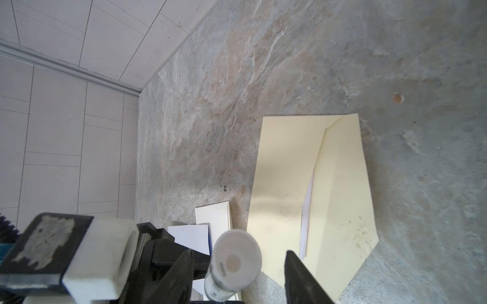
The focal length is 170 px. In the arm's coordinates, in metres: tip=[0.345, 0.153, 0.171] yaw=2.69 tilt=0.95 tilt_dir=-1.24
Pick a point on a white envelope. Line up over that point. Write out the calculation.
White envelope: pixel (305, 144)
Spot straight below the gripper: (324, 223)
Gap right in the image ≈ -0.013 m
Gap up in the image ≈ 0.093 m
Image right, in the arm's axes = (cos(yaw), sin(yaw)) = (cos(2.69), sin(2.69)) = (-0.900, 0.436)
Image up, in the arm's axes = (-sin(yaw), cos(yaw)) = (-0.436, -0.900)
Move = gap right × image right + gap up × image up = -0.013 × (-0.900, 0.436) + 0.093 × (-0.436, -0.900) = (-0.029, -0.089) m
Goal = tip + move = (0.345, 0.153) + (-0.029, -0.089) = (0.316, 0.064) m
Length of the move = √((-0.029)² + (-0.089)²) = 0.094 m
Lined up already (within 0.02 m)? 0.094 ≥ 0.02, so no
